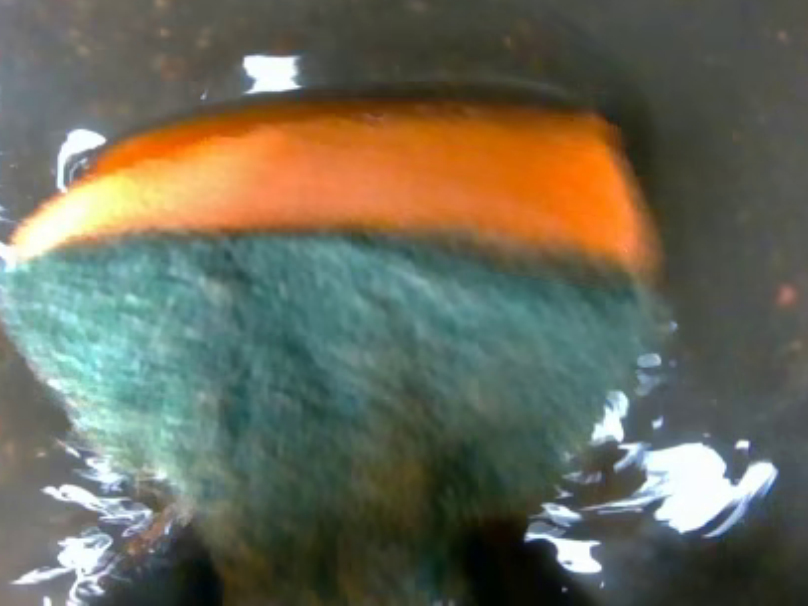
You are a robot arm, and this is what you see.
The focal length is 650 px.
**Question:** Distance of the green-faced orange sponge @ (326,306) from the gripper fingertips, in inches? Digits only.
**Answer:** 1.6

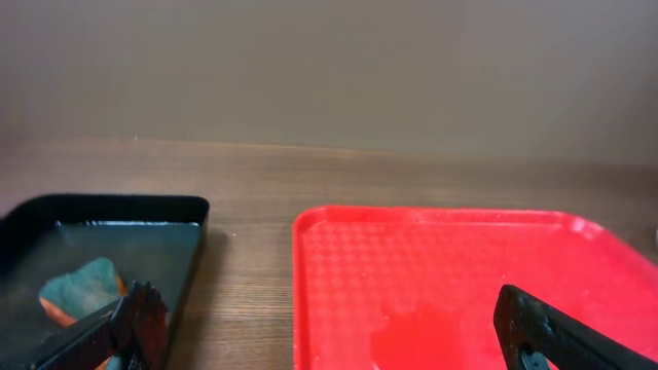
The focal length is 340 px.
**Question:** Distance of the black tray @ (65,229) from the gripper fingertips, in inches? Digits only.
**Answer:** 15.1

